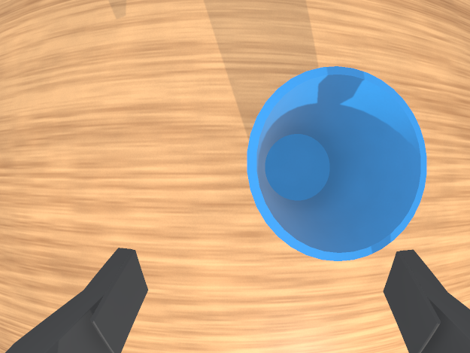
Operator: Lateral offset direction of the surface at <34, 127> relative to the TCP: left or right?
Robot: left
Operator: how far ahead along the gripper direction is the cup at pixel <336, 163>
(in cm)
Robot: approximately 8.6 cm
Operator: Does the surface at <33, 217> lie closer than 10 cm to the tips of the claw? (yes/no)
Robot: no
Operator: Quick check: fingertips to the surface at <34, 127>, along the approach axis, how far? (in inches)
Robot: approximately 3.5 in
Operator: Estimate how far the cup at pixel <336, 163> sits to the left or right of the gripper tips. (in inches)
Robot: 1.6 in to the right
